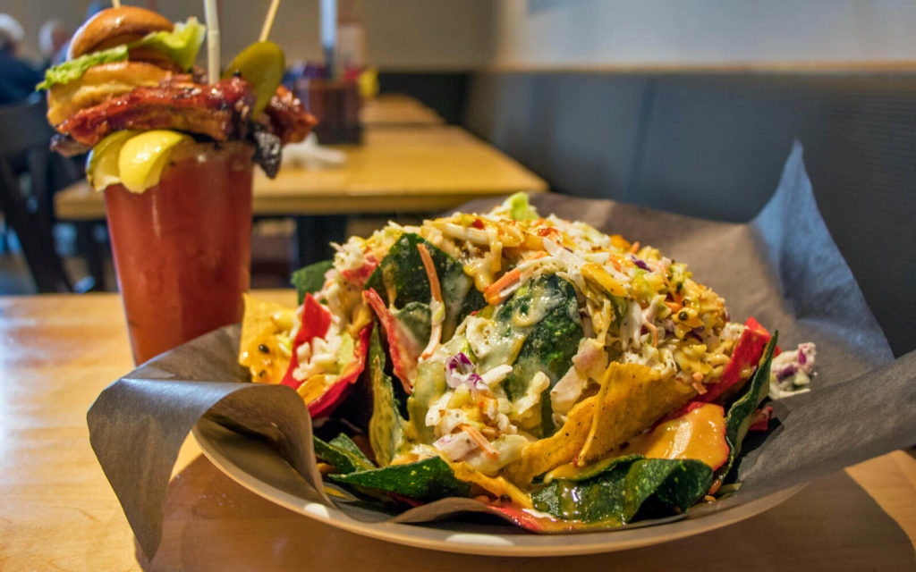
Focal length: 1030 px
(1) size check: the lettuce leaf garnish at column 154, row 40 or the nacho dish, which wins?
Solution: the nacho dish
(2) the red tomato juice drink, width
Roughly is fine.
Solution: about 8 cm
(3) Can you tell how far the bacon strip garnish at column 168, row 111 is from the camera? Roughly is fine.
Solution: about 55 cm
